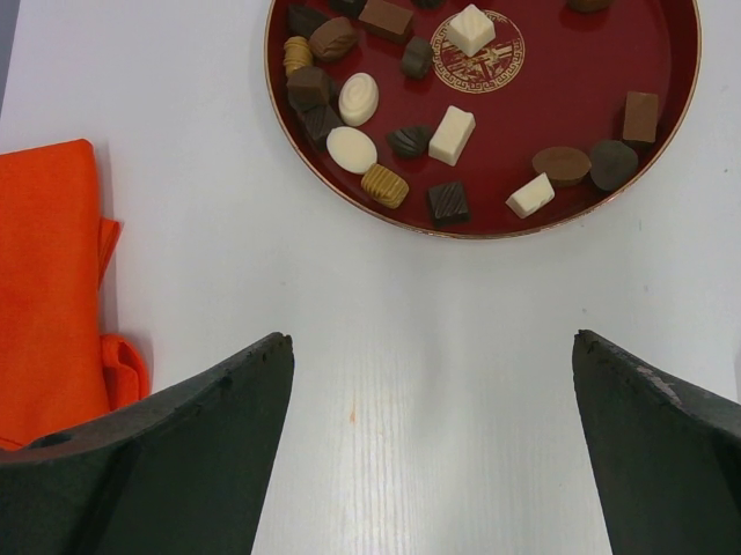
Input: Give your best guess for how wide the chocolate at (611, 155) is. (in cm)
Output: roughly 3.2 cm
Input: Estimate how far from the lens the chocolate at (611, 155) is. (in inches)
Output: The chocolate at (611, 155) sits about 12.9 in away.
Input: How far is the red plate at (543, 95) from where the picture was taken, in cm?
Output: That's 35.8 cm.
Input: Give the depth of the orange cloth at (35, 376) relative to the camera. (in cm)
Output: Somewhere near 32.1 cm.
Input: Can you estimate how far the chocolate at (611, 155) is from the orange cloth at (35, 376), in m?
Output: That's roughly 0.402 m.
